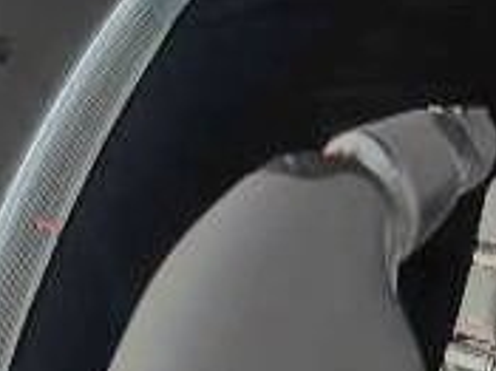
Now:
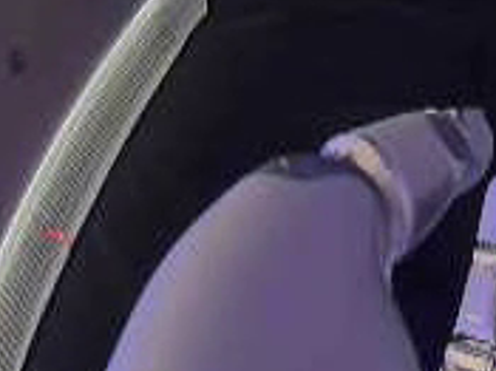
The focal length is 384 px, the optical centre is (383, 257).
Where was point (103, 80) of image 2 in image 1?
[89, 68]
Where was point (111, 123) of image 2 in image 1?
[98, 111]
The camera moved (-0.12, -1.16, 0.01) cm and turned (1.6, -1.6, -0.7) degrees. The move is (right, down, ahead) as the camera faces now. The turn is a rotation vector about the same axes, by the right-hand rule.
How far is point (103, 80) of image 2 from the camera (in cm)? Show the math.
In image 1: (89, 68)
Lens distortion: too large to triangulate
Estimated depth ≈ 137.4 cm
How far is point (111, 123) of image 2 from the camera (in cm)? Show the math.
In image 1: (98, 111)
Lens distortion: too large to triangulate
Estimated depth ≈ 139.4 cm
